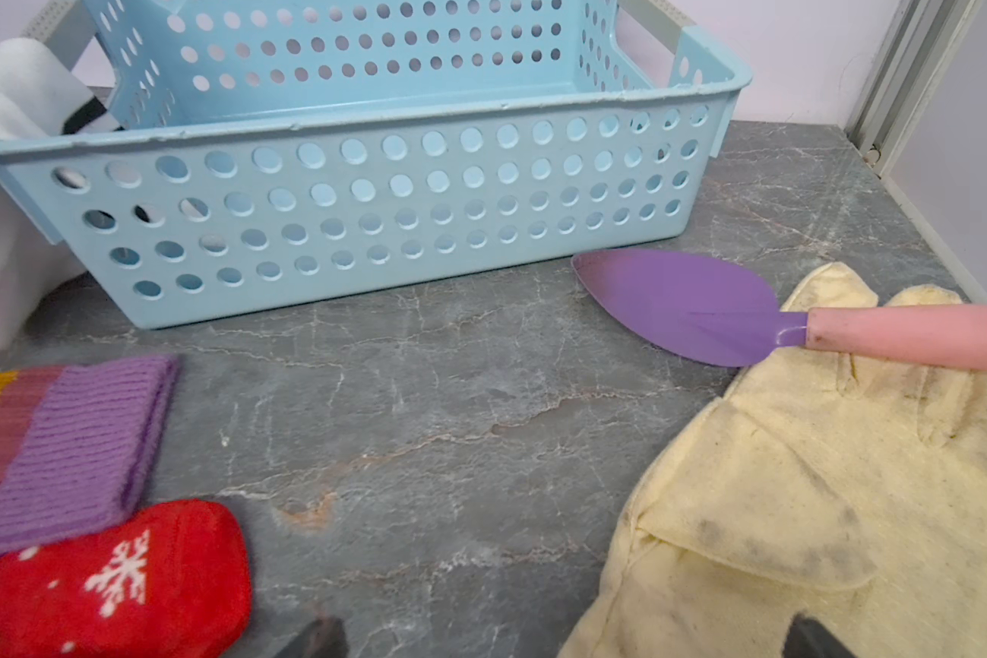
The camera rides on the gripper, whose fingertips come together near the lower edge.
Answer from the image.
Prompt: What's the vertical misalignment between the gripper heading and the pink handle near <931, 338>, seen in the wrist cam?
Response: 0.6cm up in the tool frame.

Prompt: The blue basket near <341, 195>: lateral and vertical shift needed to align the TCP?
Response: Move the gripper 8.8cm left and 5.3cm up.

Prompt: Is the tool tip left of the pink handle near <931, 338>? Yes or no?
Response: yes

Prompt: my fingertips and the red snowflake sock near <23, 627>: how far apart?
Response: About 16.0cm.

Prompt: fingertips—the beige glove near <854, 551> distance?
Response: About 11.7cm from the beige glove near <854, 551>.

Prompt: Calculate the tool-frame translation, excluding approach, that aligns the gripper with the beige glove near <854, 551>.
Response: Move 9.4cm right and 3.6cm down.

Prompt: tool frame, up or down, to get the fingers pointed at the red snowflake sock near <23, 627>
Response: You'd move down.

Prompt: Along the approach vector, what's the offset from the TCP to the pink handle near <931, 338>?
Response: About 12.2cm along the axis.

